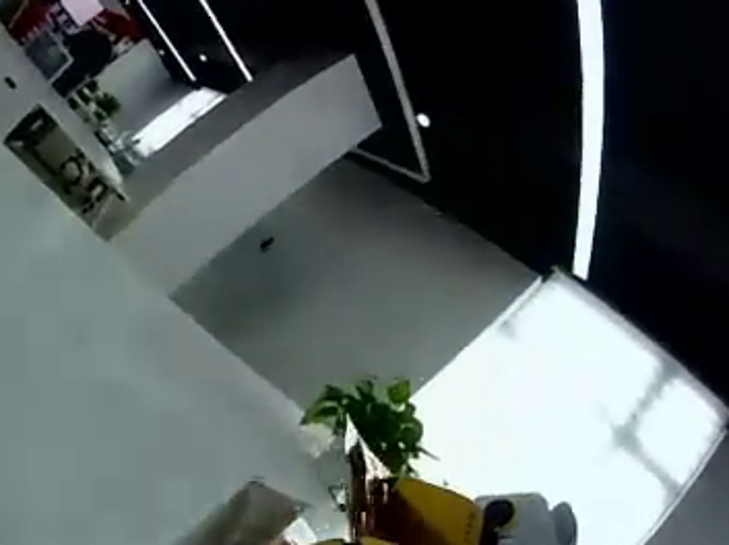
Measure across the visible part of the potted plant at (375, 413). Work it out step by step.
Physical size ≈ 33.4 cm
Edge pixels: (327, 385), (422, 441)
Size in the image = √((422 − 327)² + (441 − 385)²) = 110 px
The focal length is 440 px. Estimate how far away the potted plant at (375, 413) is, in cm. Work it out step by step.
Depth = focal length × physical size / size in the image = 440 × 33.4 / 110 = 133.6 cm
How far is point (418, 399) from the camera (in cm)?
264.4
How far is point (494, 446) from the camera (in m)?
2.363
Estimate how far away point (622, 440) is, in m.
2.113
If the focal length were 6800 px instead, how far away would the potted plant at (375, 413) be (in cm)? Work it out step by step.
Depth = focal length × physical size / size in the image = 6800 × 33.4 / 110 = 2064.7 cm
